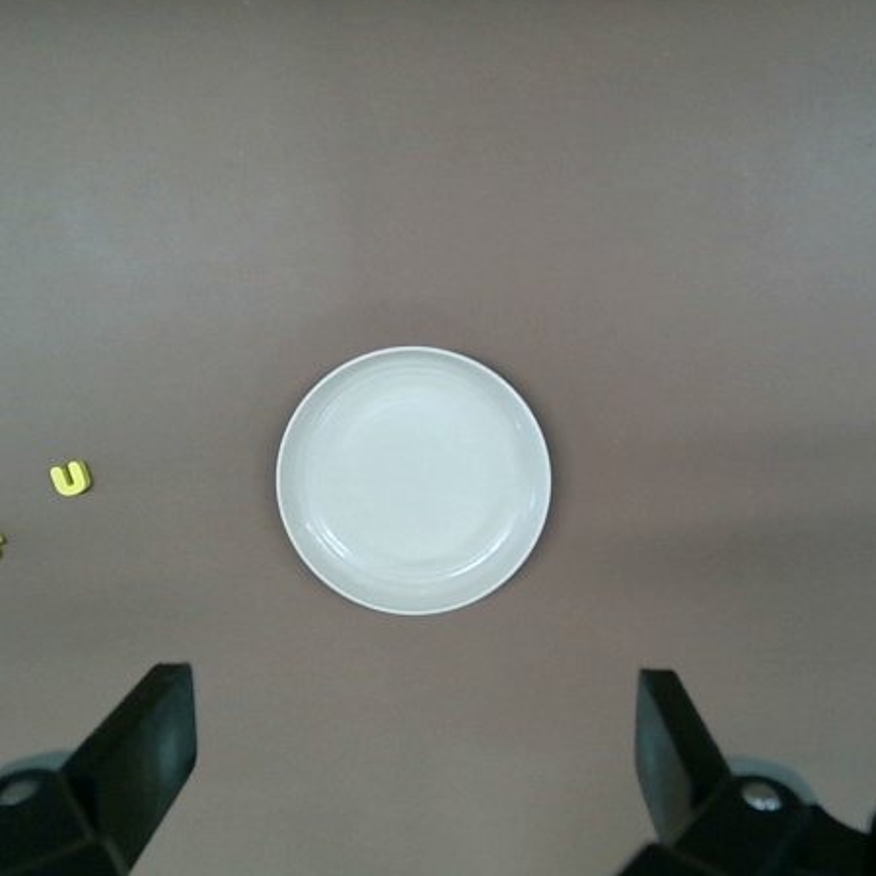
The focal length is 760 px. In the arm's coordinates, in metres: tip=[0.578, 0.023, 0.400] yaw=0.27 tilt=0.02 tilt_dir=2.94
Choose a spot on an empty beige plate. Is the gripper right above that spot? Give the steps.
Empty beige plate: at (413, 481)
Where the gripper would land: (459, 434)
Error right in the picture ≈ -0.036 m
Error up in the picture ≈ -0.036 m
Picture right, in the arm's axes = (cos(yaw), sin(yaw)) = (cos(0.27), sin(0.27)) = (0.964, 0.267)
Picture up, in the arm's axes = (-sin(yaw), cos(yaw)) = (-0.267, 0.964)
Move = error right × picture right + error up × picture up = -0.036 × (0.964, 0.267) + (-0.036) × (-0.267, 0.964) = (-0.025, -0.044) m
Goal = tip + move = (0.578, 0.023) + (-0.025, -0.044) = (0.553, -0.021) m
Distance to move = √((-0.025)² + (-0.044)²) = 0.051 m
Lined up (within 0.02 m)? 0.051 ≥ 0.02, so no
